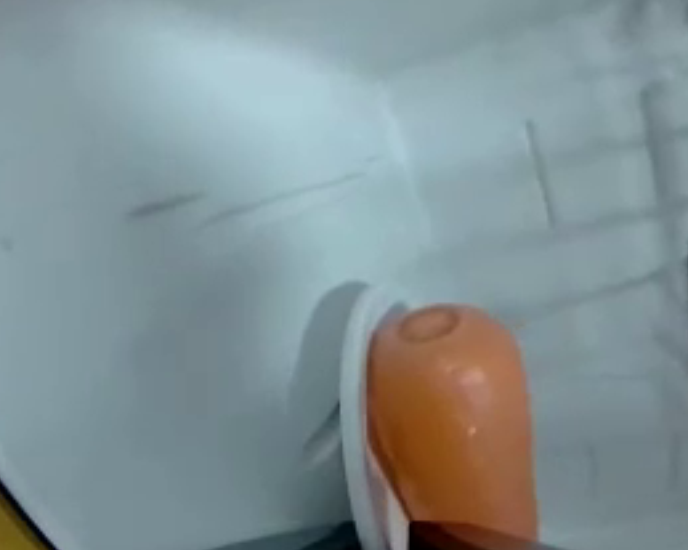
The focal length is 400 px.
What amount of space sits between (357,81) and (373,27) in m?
0.041

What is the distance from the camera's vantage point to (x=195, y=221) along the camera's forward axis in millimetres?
88

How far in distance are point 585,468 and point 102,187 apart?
30.2 centimetres

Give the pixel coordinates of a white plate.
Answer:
[357, 450]

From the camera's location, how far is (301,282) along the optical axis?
12.3 cm

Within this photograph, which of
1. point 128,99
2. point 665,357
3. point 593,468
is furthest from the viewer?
point 593,468

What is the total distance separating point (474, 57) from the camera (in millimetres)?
182

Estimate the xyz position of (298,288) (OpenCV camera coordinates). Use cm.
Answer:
(-1.4, 0.4, 12.1)

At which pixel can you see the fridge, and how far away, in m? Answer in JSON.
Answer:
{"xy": [147, 152], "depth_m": 0.080}

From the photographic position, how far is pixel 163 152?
0.273ft

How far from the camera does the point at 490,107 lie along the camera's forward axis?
0.618 ft

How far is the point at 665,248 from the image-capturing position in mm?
174

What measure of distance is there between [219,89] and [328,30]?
0.050m

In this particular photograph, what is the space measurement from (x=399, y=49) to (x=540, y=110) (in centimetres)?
7.6

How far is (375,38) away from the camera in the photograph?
145 mm

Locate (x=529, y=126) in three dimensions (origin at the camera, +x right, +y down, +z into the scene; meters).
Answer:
(0.090, -0.076, 0.184)

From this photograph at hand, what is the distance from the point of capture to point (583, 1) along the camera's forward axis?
5.52 inches

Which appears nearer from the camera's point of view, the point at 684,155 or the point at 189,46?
the point at 189,46
